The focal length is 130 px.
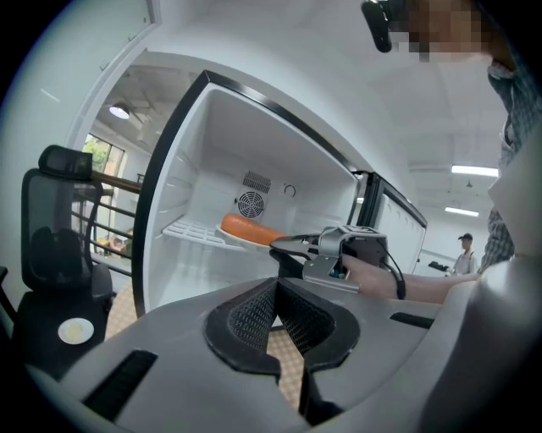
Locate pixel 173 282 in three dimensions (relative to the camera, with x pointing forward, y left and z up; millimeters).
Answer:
(249, 250, -169)

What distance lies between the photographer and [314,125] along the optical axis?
4.056ft

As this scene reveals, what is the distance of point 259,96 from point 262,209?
30.3 centimetres

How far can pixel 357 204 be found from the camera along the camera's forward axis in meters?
0.29

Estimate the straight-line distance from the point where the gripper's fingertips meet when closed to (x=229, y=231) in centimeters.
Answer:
17.0

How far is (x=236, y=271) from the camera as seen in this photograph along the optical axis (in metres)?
0.41

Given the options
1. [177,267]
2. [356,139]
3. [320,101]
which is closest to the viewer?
[177,267]

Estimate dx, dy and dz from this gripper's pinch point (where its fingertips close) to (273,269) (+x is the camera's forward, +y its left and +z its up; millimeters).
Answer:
(359, 10, -158)

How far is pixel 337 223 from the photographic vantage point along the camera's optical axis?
1.021 feet

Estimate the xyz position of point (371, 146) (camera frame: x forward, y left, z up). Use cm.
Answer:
(152.4, -147.2, 102.4)

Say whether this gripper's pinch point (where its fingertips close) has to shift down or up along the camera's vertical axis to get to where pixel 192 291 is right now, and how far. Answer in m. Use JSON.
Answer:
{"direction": "down", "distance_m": 0.139}

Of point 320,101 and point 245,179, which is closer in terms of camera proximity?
point 245,179

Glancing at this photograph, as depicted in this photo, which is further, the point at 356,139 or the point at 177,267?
the point at 356,139

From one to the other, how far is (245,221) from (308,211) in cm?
23.1

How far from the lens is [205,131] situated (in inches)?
8.22

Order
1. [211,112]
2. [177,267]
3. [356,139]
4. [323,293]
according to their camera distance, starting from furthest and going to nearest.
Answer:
1. [356,139]
2. [177,267]
3. [211,112]
4. [323,293]

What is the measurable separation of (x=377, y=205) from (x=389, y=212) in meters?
0.07

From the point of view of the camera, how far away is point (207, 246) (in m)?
0.36

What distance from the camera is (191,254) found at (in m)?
0.34

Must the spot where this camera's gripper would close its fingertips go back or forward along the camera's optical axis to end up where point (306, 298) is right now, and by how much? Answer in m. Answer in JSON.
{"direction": "back", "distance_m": 0.037}

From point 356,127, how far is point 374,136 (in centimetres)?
53.3

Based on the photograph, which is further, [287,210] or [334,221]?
[287,210]

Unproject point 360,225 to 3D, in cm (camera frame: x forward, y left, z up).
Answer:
(26.8, -20.4, -2.6)

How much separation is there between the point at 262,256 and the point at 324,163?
0.36 m

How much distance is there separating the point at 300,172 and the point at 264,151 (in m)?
0.12

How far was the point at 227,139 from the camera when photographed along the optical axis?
0.907 ft

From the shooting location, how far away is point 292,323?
0.08 meters
